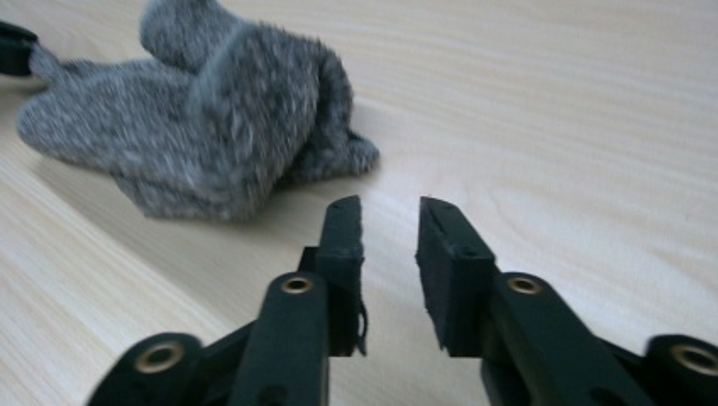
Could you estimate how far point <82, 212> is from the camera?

approx. 20.4 cm

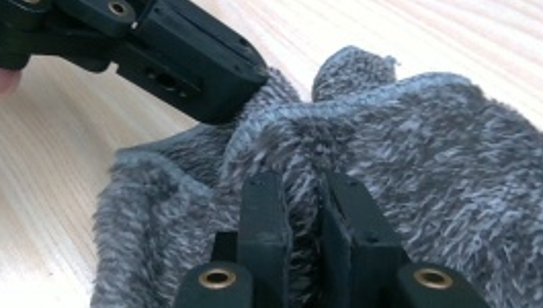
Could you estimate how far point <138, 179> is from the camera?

approx. 14.6 cm

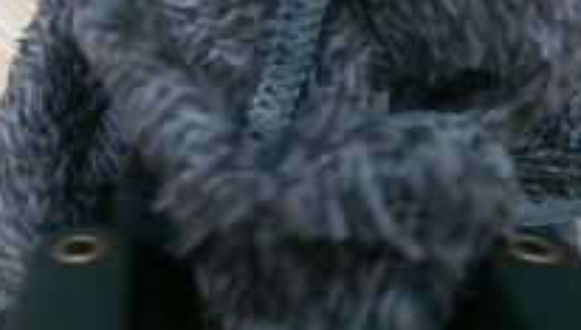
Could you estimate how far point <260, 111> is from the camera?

approx. 7.6 cm

